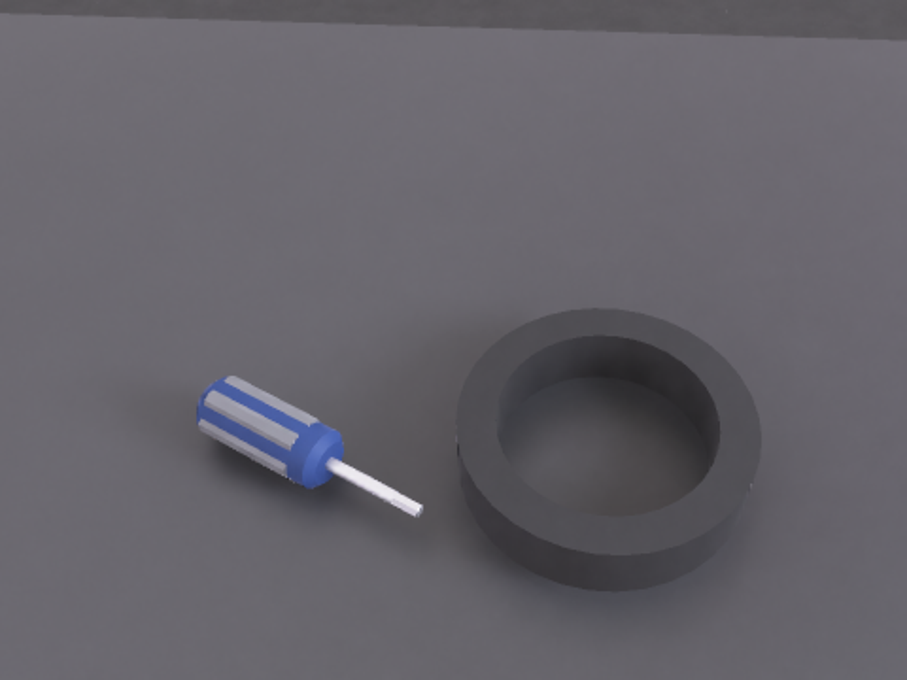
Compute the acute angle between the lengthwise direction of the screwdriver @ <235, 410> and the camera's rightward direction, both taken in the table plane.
about 33 deg
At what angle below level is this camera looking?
about 49 deg
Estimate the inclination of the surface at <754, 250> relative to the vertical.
about 90 deg
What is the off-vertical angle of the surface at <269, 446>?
about 37 deg
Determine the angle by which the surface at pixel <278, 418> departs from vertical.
about 83 deg
